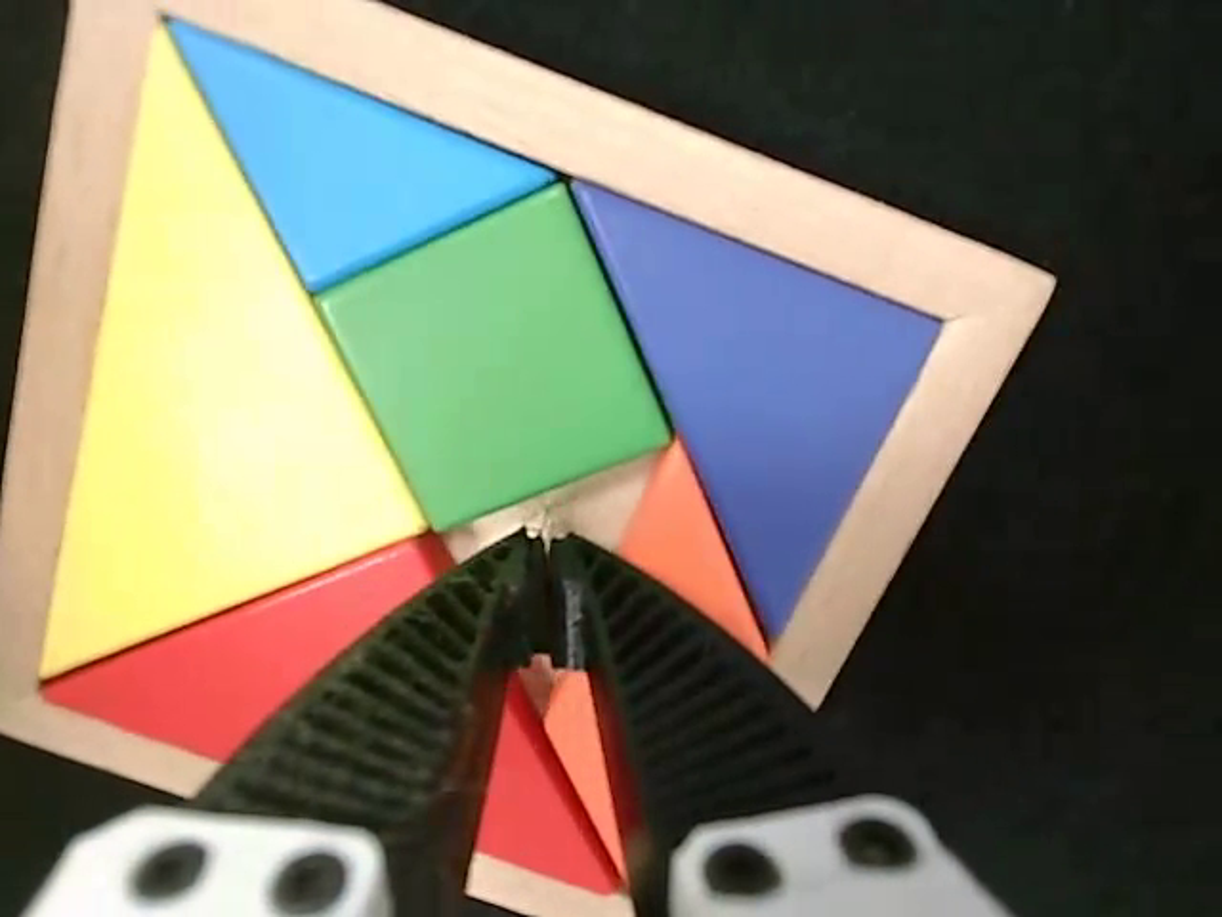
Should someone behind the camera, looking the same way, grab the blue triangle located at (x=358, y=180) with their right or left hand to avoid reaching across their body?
left

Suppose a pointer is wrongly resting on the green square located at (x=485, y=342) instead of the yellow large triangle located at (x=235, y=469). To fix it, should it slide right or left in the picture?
left

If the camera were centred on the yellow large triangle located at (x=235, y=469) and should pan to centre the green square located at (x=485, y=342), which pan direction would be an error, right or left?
left

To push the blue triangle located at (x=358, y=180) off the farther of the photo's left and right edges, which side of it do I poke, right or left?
left

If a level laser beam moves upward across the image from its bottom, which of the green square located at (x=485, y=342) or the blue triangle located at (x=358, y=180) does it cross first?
the green square

